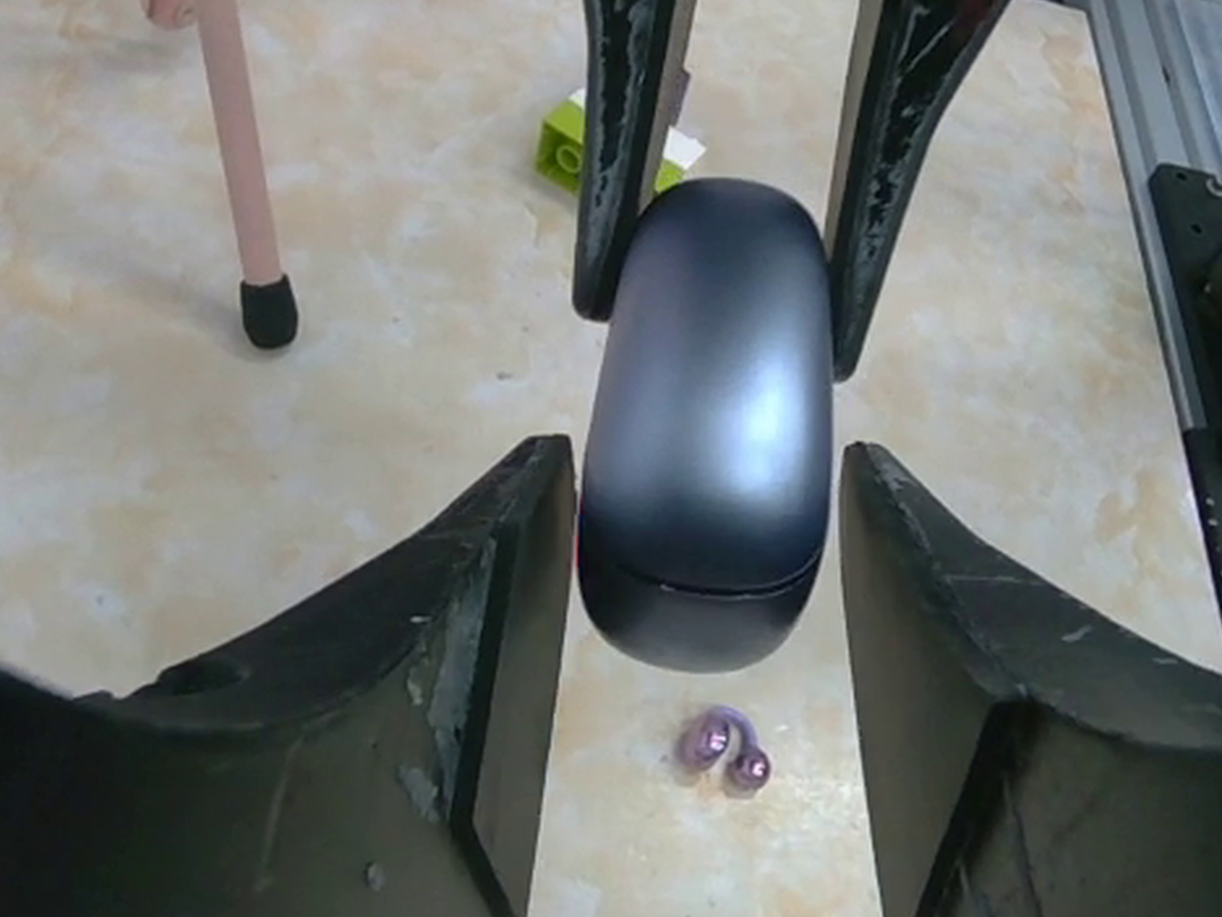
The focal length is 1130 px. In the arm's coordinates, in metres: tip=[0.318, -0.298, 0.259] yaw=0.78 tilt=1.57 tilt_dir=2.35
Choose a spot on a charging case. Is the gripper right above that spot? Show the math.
Charging case: pixel (708, 419)
Where the gripper would land: (697, 472)
Offset right in the image ≈ -0.004 m
Offset up in the image ≈ -0.013 m (measured in the arm's xy plane; from this camera angle, the point appears above the landing spot)
Image right, in the arm's axes = (cos(yaw), sin(yaw)) = (cos(0.78), sin(0.78)) = (0.711, 0.703)
Image up, in the arm's axes = (-sin(yaw), cos(yaw)) = (-0.703, 0.711)
Move = offset right · image right + offset up · image up = -0.004 · (0.711, 0.703) + (-0.013) · (-0.703, 0.711) = (0.006, -0.012) m
Target = tip + move = (0.318, -0.298) + (0.006, -0.012) = (0.324, -0.310) m
Length of the move = √(0.006² + (-0.012)²) = 0.013 m
Lined up (within 0.02 m)? 0.013 < 0.02, so yes
